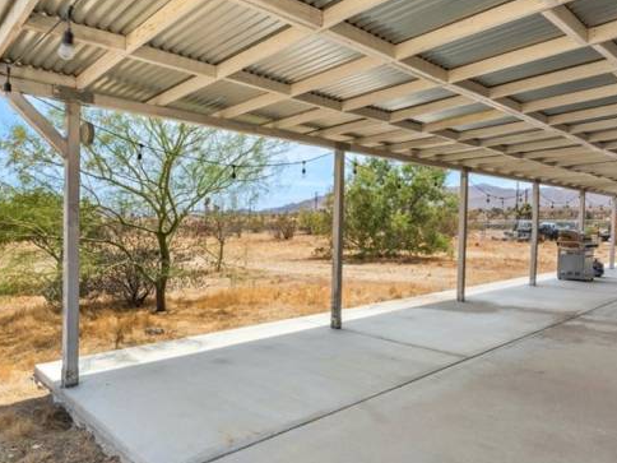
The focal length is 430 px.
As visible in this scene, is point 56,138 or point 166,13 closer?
point 166,13

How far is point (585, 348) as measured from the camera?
16.9ft

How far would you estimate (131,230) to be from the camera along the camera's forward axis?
6895 mm

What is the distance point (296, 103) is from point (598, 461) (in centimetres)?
331

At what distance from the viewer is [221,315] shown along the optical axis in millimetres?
7271

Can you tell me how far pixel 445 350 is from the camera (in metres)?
4.80

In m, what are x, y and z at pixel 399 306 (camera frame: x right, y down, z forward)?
(1.38, 1.19, 7.28)

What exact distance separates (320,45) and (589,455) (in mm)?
2875

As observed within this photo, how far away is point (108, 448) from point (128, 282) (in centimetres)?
537

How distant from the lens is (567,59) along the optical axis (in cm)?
345

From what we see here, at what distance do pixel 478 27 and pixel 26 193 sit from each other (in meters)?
6.35

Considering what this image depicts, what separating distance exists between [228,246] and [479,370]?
6664mm

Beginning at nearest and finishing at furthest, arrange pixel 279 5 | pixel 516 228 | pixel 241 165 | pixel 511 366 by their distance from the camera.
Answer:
pixel 279 5 < pixel 511 366 < pixel 241 165 < pixel 516 228

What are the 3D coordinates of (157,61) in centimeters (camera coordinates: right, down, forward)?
(-104, -116, 277)

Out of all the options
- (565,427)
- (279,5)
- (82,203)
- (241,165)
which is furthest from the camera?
(241,165)

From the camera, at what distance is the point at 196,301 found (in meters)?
8.34

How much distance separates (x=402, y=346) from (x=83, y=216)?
4840 mm

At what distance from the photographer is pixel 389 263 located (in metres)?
17.6

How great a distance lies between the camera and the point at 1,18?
7.00 ft

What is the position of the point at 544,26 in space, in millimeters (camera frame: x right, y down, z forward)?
(1403, -1260, 2870)

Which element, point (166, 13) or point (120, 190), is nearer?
point (166, 13)

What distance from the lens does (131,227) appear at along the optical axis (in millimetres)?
6754
